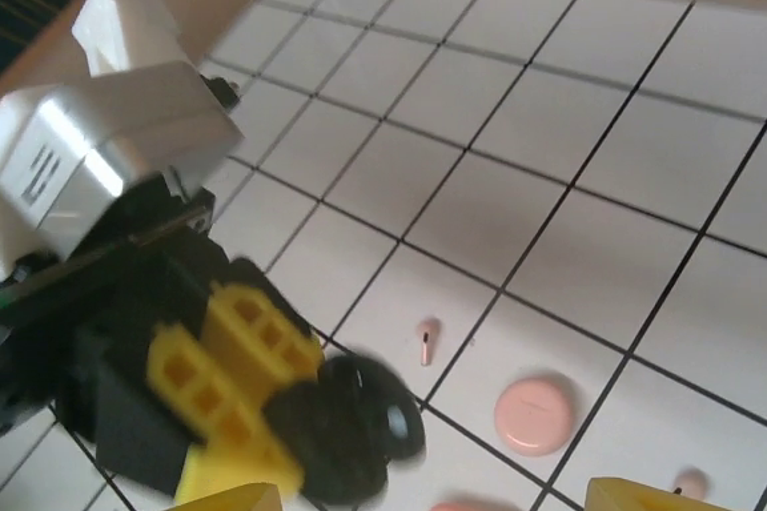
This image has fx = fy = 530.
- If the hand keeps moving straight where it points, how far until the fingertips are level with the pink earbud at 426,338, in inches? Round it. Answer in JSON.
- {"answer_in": 10}
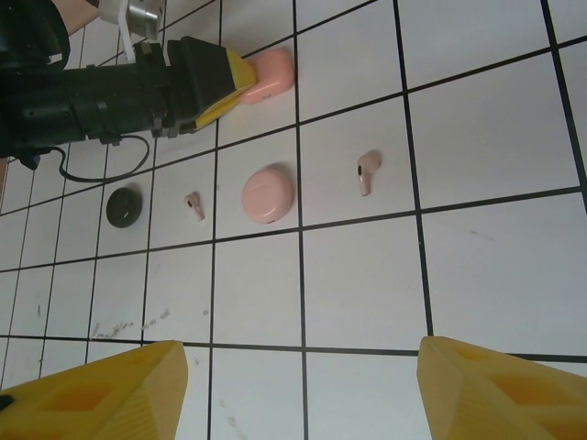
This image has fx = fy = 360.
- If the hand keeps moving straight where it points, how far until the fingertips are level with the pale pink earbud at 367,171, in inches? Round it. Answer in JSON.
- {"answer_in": 8}
